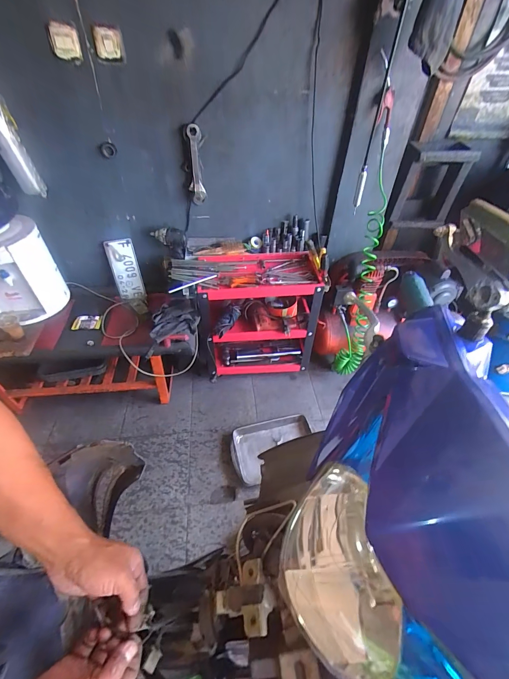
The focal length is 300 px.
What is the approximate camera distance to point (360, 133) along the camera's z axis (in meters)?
1.115

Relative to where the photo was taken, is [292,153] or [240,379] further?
[240,379]

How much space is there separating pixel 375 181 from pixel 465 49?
50.7 cm

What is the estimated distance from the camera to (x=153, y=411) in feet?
4.488

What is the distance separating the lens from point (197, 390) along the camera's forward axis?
145.1 cm

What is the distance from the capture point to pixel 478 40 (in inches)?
40.79

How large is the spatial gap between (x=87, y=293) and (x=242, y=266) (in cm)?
72.5

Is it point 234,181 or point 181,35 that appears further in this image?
point 234,181

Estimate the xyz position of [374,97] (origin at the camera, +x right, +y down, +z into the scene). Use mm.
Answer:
(398, -802, 1004)

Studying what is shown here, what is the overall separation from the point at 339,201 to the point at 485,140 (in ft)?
1.991

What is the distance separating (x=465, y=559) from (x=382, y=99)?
1171 millimetres

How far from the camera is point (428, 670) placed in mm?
168

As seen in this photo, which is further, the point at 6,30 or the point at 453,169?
the point at 453,169

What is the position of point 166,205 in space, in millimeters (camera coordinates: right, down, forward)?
(-357, -545, 1230)

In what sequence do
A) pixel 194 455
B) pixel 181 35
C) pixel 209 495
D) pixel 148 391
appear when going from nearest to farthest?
pixel 181 35 < pixel 209 495 < pixel 194 455 < pixel 148 391

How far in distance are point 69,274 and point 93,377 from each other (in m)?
0.479

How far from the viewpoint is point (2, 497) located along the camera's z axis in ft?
1.075

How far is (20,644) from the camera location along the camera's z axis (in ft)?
1.327

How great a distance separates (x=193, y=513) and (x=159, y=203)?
3.906 feet

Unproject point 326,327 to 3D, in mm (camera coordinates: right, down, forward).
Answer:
(334, -57, 1413)

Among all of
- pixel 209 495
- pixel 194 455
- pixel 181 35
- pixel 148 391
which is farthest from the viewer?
pixel 148 391

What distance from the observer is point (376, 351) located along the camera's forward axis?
0.332 meters

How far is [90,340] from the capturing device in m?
1.218
